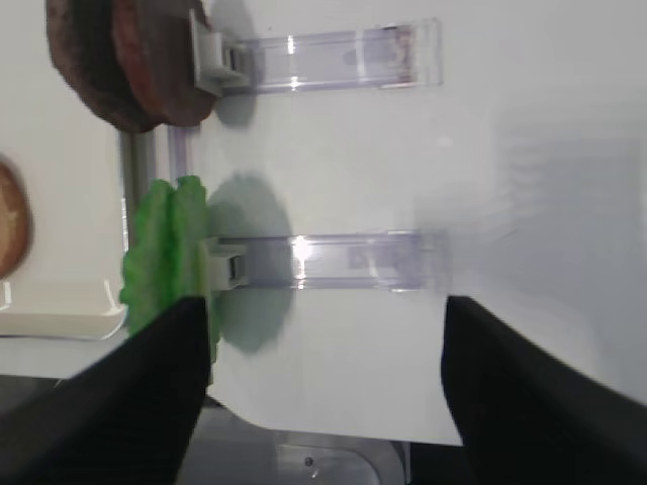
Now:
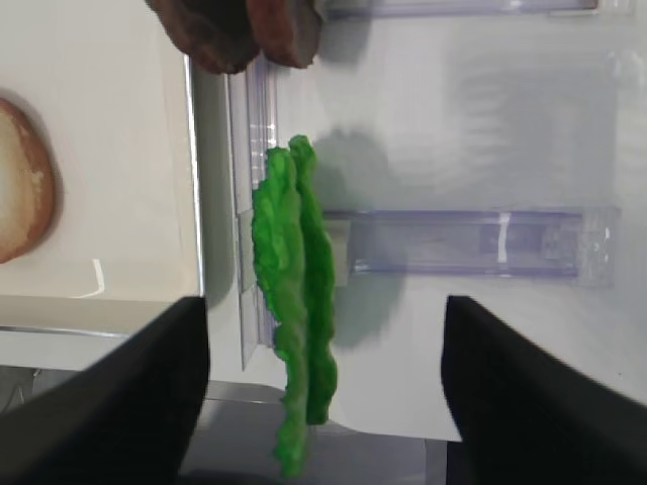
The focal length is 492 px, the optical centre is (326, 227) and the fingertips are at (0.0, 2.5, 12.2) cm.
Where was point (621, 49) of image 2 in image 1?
[434, 112]
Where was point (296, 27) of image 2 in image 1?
[171, 98]
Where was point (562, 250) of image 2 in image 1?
[410, 264]
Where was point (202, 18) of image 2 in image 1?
[112, 95]
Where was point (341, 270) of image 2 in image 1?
[222, 276]
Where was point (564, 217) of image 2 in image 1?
[409, 238]
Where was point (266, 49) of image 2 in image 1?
[149, 112]
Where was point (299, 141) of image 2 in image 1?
[190, 179]
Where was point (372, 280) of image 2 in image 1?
[266, 294]
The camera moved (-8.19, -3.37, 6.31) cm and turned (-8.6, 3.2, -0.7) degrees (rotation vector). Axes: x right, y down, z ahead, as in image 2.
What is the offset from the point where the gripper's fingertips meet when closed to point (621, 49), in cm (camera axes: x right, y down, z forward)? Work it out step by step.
In image 1: (434, 112)
Lens distortion: small
Without the rotation = (434, 112) rotated by (8.6, -3.2, 0.7) degrees = (412, 34)
Disparity in x = 412 − 621 = -209 px
Pixels from centre = 412 − 326 = 86 px
Depth = (focal length × move right − pixels from centre × move ahead) / disparity = (492 × (-8.19) − 86 × 6.31) / (-209) = (-4029.48 − 542.66) / (-209) = -4572.14 / (-209) = 21.9 cm
Right of the camera ≈ 13.0 cm
Down from the camera ≈ -7.8 cm
From the fingertips = (right, down, depth) − fingertips = (13.0, -7.8, 21.9) − (0.0, 2.5, 12.2) = (13.0, -10.3, 9.7) cm
Would the fingertips close on that exact spot? no
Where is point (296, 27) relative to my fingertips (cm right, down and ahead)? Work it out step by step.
In image 1: (171, 98)
Lens distortion: small
Without the rotation = (171, 98) rotated by (8.6, -3.2, 0.7) degrees = (133, 9)
Disparity in x = 133 − 296 = -163 px
Pixels from centre = 133 − 326 = -193 px
Depth = (focal length × move right − pixels from centre × move ahead) / disparity = (492 × (-8.19) − (-193) × 6.31) / (-163) = (-4029.48 − (-1217.83)) / (-163) = -2811.65 / (-163) = 17.2 cm
Right of the camera = (x − centre x) × depth / focal length = (296 − 326) × 17.2 / 492 = -1.0 cm
Down from the camera = (y − centre y) × depth / focal length = (27 − 227) × 17.2 / 492 = -7.0 cm
From the fingertips = (right, down, depth) − fingertips = (-1.0, -7.0, 17.2) − (0.0, 2.5, 12.2) = (-1.0, -9.5, 5.0) cm
Would the fingertips close on that exact spot? no
